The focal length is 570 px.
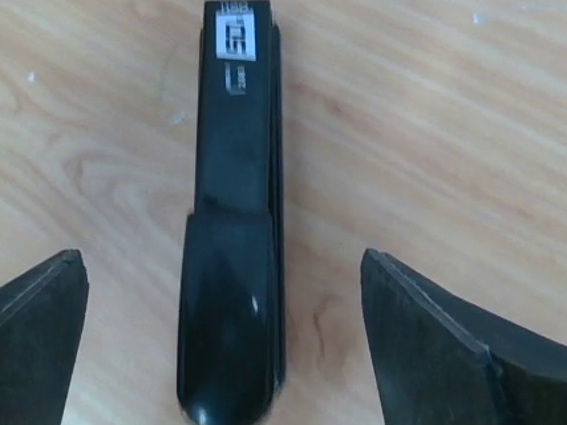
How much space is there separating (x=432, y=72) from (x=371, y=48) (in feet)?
0.085

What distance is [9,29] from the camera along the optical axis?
22.8cm

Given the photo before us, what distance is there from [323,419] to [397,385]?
0.364 feet

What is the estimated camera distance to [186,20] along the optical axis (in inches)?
9.08

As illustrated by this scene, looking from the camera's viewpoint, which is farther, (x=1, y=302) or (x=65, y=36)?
(x=65, y=36)

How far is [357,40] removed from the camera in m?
0.232

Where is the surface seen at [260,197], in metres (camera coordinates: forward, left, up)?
(0.172, 0.007, 0.005)

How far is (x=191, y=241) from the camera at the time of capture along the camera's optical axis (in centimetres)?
16.5

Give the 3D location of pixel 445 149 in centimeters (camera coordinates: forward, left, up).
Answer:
(23.1, -6.3, 2.5)

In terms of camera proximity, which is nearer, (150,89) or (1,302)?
(1,302)

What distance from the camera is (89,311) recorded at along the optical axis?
8.72 inches

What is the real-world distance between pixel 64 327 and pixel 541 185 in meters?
0.186

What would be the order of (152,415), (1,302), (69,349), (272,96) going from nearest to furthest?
(1,302)
(69,349)
(272,96)
(152,415)

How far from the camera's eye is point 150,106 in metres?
0.228

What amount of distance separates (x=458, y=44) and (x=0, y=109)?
0.189 m

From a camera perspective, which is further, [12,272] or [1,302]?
[12,272]

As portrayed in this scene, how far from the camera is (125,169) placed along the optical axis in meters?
0.226

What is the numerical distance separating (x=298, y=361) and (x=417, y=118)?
0.348 ft

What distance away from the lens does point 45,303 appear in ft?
0.367

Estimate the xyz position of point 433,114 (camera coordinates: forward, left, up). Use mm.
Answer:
(231, -58, 39)

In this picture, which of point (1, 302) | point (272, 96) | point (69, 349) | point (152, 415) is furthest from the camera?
point (152, 415)

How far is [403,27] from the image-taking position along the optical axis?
9.19 inches

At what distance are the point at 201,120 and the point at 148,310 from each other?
0.085m
